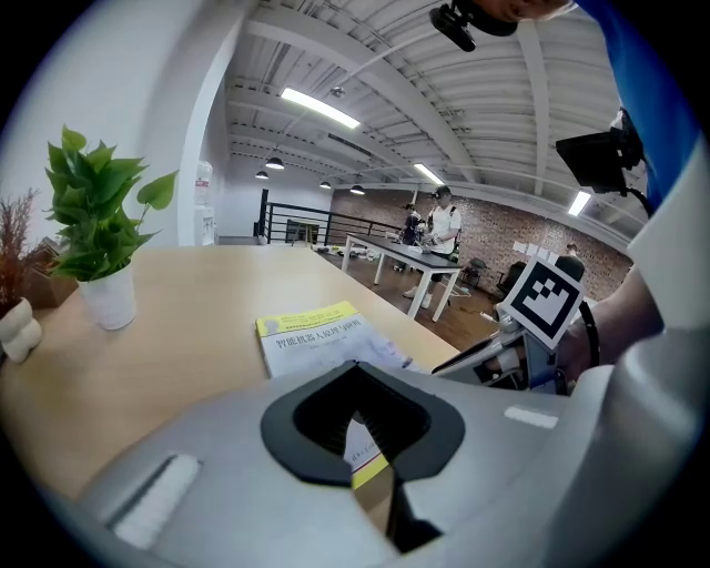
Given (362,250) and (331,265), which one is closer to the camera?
(331,265)

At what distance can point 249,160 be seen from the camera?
431.9cm

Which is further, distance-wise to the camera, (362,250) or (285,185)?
(285,185)

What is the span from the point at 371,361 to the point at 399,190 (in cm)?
590.4

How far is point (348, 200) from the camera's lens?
5.792 metres

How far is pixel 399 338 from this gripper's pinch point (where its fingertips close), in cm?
23.1

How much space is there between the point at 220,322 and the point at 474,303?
3.741m

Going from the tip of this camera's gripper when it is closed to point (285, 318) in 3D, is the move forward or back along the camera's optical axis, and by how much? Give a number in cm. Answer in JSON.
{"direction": "forward", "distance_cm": 16.5}

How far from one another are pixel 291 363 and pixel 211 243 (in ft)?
6.945

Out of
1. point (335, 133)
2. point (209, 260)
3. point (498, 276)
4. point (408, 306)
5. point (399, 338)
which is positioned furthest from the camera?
point (498, 276)

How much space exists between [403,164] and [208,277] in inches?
199.75

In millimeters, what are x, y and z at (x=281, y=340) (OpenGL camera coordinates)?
(-105, -91, -227)

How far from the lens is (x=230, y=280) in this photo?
0.373 metres

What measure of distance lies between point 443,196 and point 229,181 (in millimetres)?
6197

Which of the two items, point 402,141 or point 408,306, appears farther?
point 402,141

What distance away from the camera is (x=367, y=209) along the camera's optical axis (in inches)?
219.16

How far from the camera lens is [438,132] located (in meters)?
1.974

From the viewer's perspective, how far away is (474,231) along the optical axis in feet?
12.621

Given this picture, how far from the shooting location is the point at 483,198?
353.2 centimetres

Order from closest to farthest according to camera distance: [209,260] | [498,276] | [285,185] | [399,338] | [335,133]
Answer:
1. [399,338]
2. [209,260]
3. [335,133]
4. [498,276]
5. [285,185]

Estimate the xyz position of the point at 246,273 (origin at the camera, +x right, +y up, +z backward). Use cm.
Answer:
(-30.1, 1.4, -42.8)

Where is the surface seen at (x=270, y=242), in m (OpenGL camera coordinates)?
(-1.773, 0.775, -3.334)

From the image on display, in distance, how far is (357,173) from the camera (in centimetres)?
511.7

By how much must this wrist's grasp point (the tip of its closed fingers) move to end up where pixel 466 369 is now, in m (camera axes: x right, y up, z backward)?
(0.114, -0.045, -0.035)

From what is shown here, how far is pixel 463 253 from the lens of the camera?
4142mm

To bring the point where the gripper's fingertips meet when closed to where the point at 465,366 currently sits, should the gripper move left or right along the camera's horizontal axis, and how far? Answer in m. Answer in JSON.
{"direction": "right", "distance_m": 0.112}

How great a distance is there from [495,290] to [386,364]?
489.3 cm
